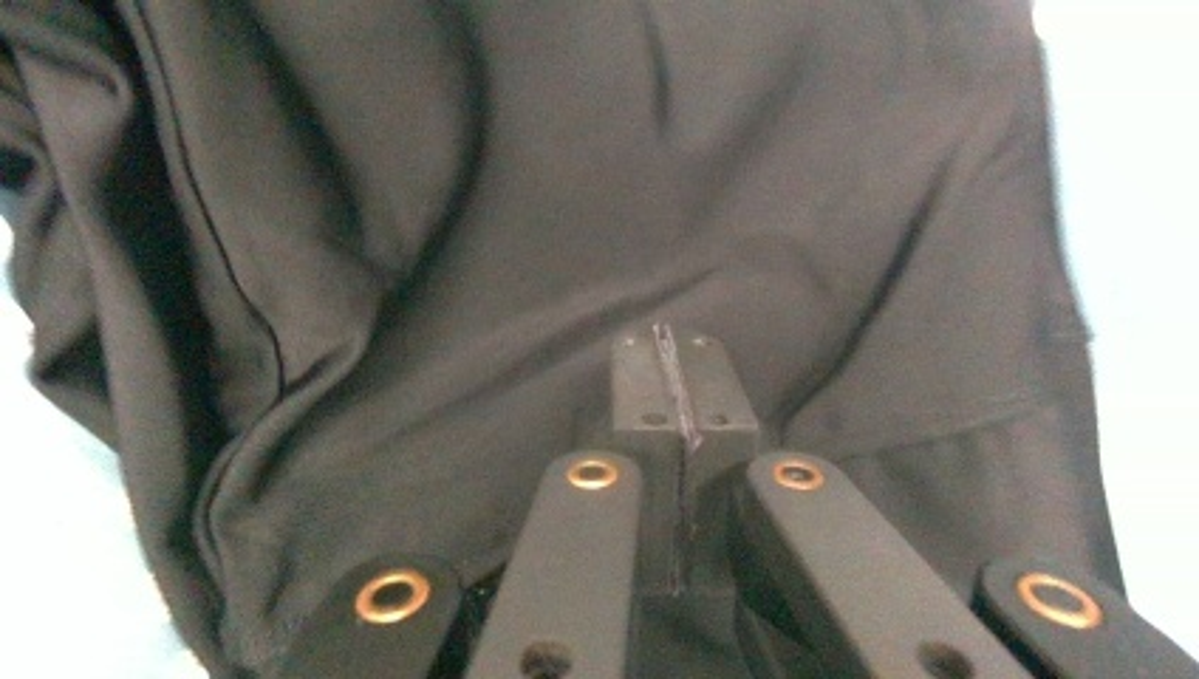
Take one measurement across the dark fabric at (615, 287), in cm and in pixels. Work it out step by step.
True size ~ 22.2 cm
Opposite edges: (38, 346), (1057, 242)
Size in the image = sqrt((1057 - 38)**2 + (346 - 242)**2) = 1024 px
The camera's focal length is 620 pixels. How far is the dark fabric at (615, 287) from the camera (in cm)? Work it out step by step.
Distance = focal length * true size / size in the image = 620 * 22.2 / 1024 = 13.4 cm
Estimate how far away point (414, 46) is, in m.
0.12
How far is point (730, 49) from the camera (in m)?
0.13
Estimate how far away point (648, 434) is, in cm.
8.1
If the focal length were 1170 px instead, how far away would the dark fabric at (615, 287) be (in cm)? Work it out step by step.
Distance = focal length * true size / size in the image = 1170 * 22.2 / 1024 = 25.4 cm
